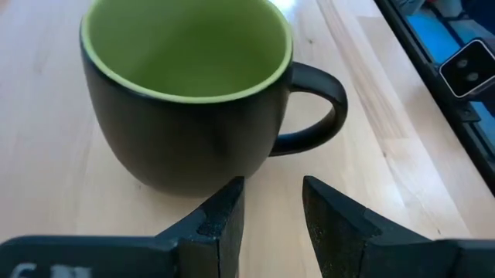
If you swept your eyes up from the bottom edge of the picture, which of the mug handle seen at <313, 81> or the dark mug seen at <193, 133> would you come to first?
the dark mug

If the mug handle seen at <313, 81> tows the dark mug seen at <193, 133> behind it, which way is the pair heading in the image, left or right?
right

